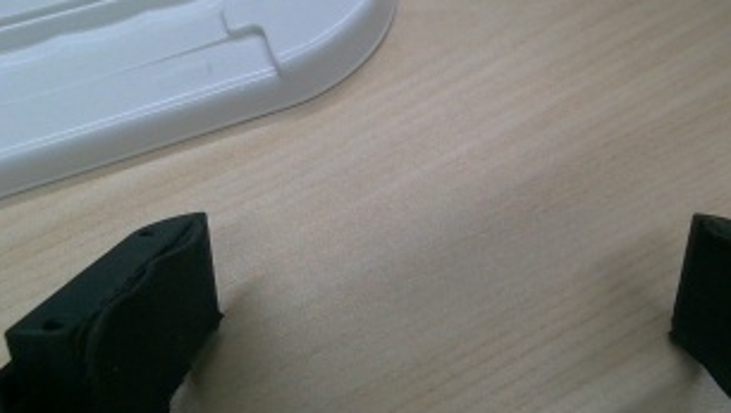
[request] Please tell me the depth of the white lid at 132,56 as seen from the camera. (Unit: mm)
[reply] Around 124 mm.
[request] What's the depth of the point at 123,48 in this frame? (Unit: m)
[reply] Around 0.13 m.
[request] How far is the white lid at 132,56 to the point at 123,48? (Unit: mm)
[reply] Around 4 mm.
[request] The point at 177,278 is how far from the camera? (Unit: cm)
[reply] Around 8 cm.
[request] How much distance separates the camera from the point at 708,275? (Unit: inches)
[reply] Around 3 in.
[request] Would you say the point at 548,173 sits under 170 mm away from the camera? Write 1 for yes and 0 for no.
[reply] 1
